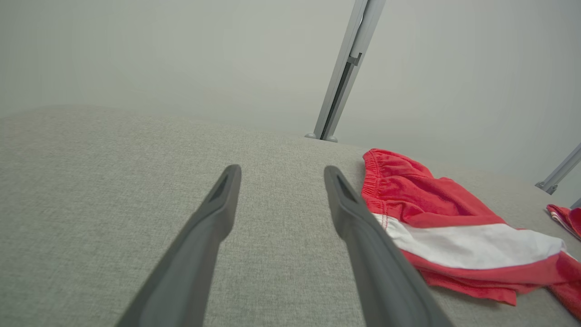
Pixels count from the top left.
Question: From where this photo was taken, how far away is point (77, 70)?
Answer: approximately 55.4 centimetres

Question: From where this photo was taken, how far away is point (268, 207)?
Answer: approximately 23.0 centimetres

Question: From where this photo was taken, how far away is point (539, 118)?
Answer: approximately 77.8 centimetres

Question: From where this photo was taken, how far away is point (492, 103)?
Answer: approximately 72.7 centimetres

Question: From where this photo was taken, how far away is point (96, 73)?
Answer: approximately 56.4 centimetres

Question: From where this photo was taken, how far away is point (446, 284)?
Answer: approximately 18.4 centimetres

